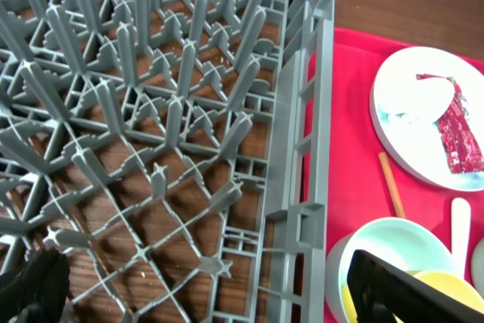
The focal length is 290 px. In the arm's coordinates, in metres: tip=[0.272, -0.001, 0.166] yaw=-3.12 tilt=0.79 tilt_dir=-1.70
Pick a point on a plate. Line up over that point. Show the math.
Plate: pixel (410, 138)
Spot straight below the gripper: (177, 261)
Offset right in the picture ≈ 0.264 m
Offset up in the picture ≈ 0.138 m
Picture right, in the arm's axes = (cos(yaw), sin(yaw)) = (cos(-3.12), sin(-3.12)) = (-1.000, -0.022)
Picture up, in the arm's axes = (-sin(yaw), cos(yaw)) = (0.022, -1.000)
Move = offset right * picture right + offset up * picture up = 0.264 * (-1.000, -0.022) + 0.138 * (0.022, -1.000) = (-0.261, -0.144) m
Goal = tip + move = (0.272, -0.001) + (-0.261, -0.144) = (0.011, -0.145) m
Length of the move = sqrt((-0.261)^2 + (-0.144)^2) = 0.298 m
Already lined up (within 0.02 m)? 0.298 >= 0.02, so no
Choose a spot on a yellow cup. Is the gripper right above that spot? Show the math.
Yellow cup: pixel (442, 281)
Spot straight below the gripper: (177, 261)
Offset right in the picture ≈ 0.182 m
Offset up in the picture ≈ -0.011 m
Picture right, in the arm's axes = (cos(yaw), sin(yaw)) = (cos(-3.12), sin(-3.12)) = (-1.000, -0.022)
Picture up, in the arm's axes = (-sin(yaw), cos(yaw)) = (0.022, -1.000)
Move = offset right * picture right + offset up * picture up = 0.182 * (-1.000, -0.022) + (-0.011) * (0.022, -1.000) = (-0.182, 0.007) m
Goal = tip + move = (0.272, -0.001) + (-0.182, 0.007) = (0.090, 0.006) m
Length of the move = sqrt((-0.182)^2 + 0.007^2) = 0.182 m
Lined up (within 0.02 m)? 0.182 >= 0.02, so no
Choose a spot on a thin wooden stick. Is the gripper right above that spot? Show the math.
Thin wooden stick: pixel (384, 161)
Spot straight below the gripper: (177, 261)
Offset right in the picture ≈ 0.223 m
Offset up in the picture ≈ 0.108 m
Picture right, in the arm's axes = (cos(yaw), sin(yaw)) = (cos(-3.12), sin(-3.12)) = (-1.000, -0.022)
Picture up, in the arm's axes = (-sin(yaw), cos(yaw)) = (0.022, -1.000)
Move = offset right * picture right + offset up * picture up = 0.223 * (-1.000, -0.022) + 0.108 * (0.022, -1.000) = (-0.221, -0.113) m
Goal = tip + move = (0.272, -0.001) + (-0.221, -0.113) = (0.051, -0.114) m
Length of the move = sqrt((-0.221)^2 + (-0.113)^2) = 0.248 m
Lined up (within 0.02 m)? 0.248 >= 0.02, so no
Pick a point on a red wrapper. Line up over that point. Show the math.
Red wrapper: pixel (465, 161)
Spot straight below the gripper: (177, 261)
Offset right in the picture ≈ 0.321 m
Offset up in the picture ≈ 0.110 m
Picture right, in the arm's axes = (cos(yaw), sin(yaw)) = (cos(-3.12), sin(-3.12)) = (-1.000, -0.022)
Picture up, in the arm's axes = (-sin(yaw), cos(yaw)) = (0.022, -1.000)
Move = offset right * picture right + offset up * picture up = 0.321 * (-1.000, -0.022) + 0.110 * (0.022, -1.000) = (-0.319, -0.117) m
Goal = tip + move = (0.272, -0.001) + (-0.319, -0.117) = (-0.047, -0.118) m
Length of the move = sqrt((-0.319)^2 + (-0.117)^2) = 0.340 m
Already lined up (within 0.02 m)? 0.340 >= 0.02, so no
